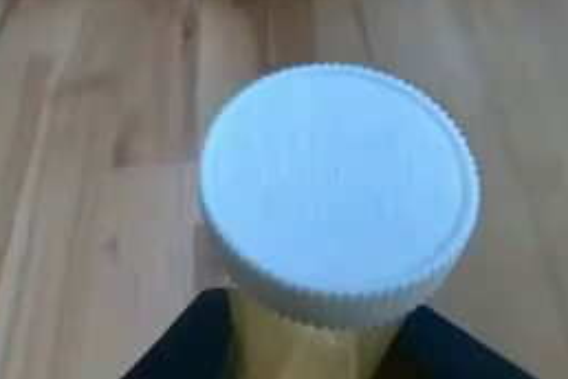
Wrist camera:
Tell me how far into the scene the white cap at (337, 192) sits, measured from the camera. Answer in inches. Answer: Approx. 2.5 inches
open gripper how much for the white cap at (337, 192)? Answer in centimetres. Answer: Approx. 2.5 centimetres
